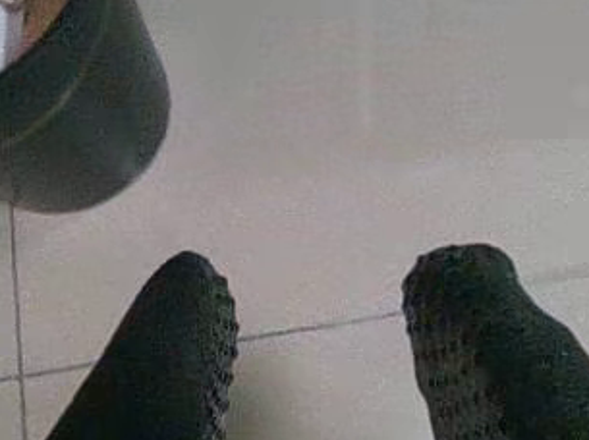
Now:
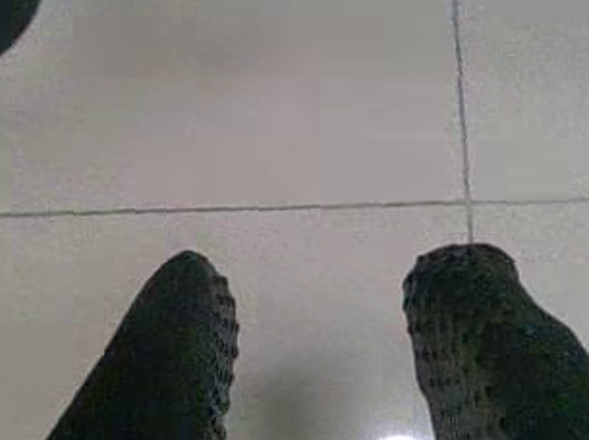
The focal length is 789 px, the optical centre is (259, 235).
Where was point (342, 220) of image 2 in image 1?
[555, 299]
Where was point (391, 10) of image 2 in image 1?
[552, 68]
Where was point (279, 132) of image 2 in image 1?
[465, 214]
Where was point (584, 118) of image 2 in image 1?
out of view
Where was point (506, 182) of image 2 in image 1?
out of view
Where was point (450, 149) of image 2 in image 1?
out of view
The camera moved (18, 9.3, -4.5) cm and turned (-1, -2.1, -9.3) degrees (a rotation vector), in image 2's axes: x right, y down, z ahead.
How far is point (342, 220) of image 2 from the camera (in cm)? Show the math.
Match in image 1: (555, 299)
Lens distortion: small
Corrected for the turn = (555, 299) rotated by (1, 2.1, 9.3) degrees = (574, 336)
Parallax in x = 574 - 342 = 232 px
Pixels from centre = 574 - 259 = 315 px
Depth = (focal length * move right - pixels from centre * move ahead) / parallax = (789 * 18 - 315 * (-4.5)) / 232 = (14202 - (-1417.5)) / 232 = 15619.5 / 232 = 67.3 cm
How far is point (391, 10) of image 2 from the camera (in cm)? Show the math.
Match in image 1: (552, 68)
Lens distortion: small
Corrected for the turn = (552, 68) rotated by (1, 2.1, 9.3) degrees = (611, 104)
Parallax in x = 611 - 391 = 220 px
Pixels from centre = 611 - 259 = 352 px
Depth = (focal length * move right - pixels from centre * move ahead) / parallax = (789 * 18 - 352 * (-4.5)) / 220 = (14202 - (-1584)) / 220 = 15786 / 220 = 71.8 cm
